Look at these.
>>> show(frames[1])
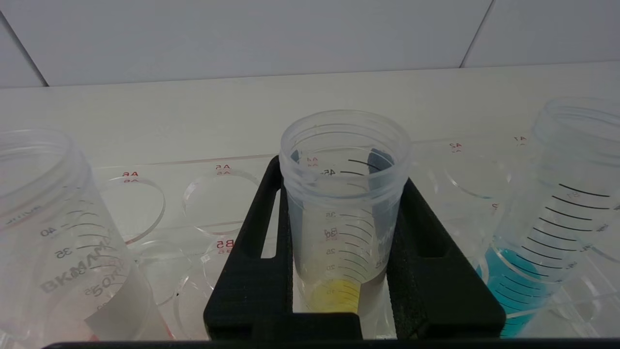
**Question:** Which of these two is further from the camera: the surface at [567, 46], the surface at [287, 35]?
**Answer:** the surface at [567, 46]

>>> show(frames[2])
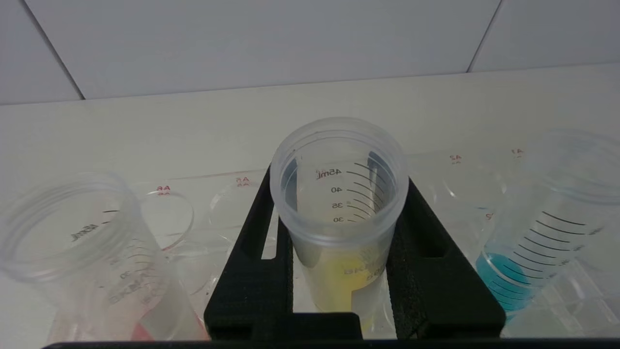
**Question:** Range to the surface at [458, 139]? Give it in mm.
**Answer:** 315mm

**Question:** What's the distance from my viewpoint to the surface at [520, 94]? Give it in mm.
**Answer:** 368mm

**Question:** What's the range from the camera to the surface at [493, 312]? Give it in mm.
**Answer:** 65mm

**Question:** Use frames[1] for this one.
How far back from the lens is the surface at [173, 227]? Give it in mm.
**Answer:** 215mm

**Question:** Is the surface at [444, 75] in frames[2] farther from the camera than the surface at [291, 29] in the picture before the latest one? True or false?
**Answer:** true

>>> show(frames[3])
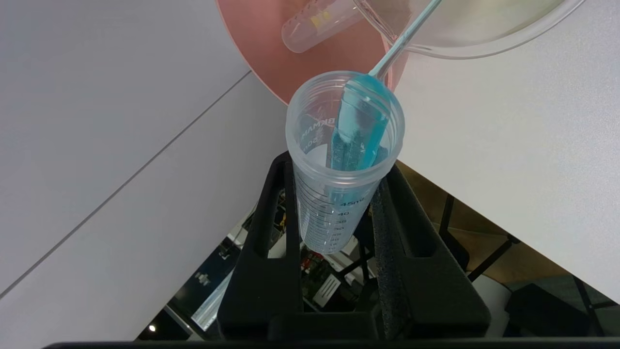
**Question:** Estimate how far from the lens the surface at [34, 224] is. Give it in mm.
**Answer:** 289mm

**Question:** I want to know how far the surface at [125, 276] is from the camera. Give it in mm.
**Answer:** 453mm

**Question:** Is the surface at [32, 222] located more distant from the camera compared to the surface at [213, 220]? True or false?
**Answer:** false

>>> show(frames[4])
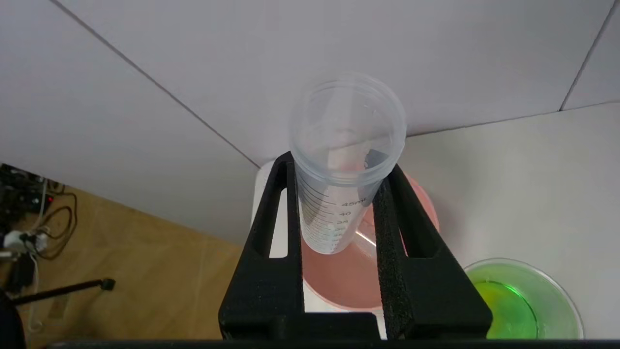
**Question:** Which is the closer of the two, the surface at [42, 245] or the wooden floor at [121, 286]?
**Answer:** the wooden floor at [121, 286]

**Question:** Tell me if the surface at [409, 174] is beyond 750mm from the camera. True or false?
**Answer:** false

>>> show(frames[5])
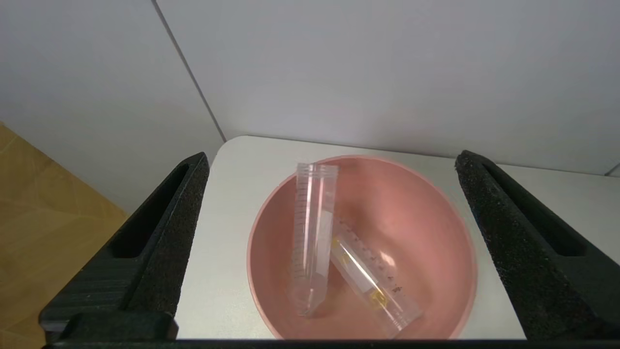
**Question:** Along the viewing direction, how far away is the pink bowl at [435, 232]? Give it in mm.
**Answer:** 232mm

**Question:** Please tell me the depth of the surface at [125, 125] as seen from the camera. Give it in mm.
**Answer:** 409mm

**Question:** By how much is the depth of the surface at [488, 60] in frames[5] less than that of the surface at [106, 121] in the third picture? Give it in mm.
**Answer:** 64mm

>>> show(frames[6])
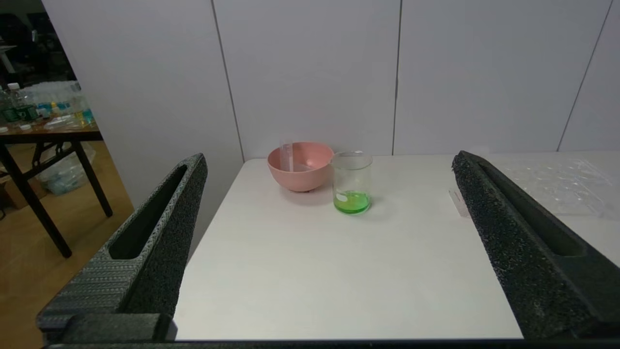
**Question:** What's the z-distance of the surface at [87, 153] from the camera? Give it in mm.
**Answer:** 2417mm

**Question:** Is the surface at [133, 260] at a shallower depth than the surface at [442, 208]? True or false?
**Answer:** true

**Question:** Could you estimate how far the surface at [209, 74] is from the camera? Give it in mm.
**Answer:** 749mm

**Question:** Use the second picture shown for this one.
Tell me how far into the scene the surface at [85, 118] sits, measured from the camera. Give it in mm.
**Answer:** 332mm

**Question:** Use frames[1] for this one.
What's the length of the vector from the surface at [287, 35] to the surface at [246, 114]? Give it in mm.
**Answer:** 99mm

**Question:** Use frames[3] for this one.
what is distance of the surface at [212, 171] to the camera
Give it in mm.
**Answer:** 498mm

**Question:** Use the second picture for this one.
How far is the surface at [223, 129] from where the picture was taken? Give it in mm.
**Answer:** 321mm

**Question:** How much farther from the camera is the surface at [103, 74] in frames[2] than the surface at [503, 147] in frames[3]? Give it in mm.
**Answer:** 73mm

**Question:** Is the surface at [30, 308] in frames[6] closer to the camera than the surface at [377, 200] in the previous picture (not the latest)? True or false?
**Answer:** false

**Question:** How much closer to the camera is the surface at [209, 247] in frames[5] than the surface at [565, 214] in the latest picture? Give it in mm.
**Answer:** 253mm

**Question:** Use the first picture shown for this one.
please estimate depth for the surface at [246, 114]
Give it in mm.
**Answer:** 299mm

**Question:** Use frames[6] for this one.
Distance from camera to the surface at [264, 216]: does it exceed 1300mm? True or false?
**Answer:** false

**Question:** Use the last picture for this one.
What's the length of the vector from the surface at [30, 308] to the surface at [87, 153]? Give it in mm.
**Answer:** 1369mm

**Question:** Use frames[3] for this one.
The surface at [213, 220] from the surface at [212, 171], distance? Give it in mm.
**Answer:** 142mm

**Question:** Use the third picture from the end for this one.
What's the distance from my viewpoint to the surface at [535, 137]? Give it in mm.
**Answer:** 355mm

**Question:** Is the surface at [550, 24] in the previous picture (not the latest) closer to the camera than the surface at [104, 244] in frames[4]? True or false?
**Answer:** true

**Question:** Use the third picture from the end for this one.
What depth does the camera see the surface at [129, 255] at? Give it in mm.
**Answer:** 1559mm

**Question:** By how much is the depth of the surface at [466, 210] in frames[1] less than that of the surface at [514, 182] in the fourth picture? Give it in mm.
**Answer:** 112mm

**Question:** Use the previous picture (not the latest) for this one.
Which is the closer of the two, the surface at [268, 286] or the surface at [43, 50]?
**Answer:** the surface at [268, 286]

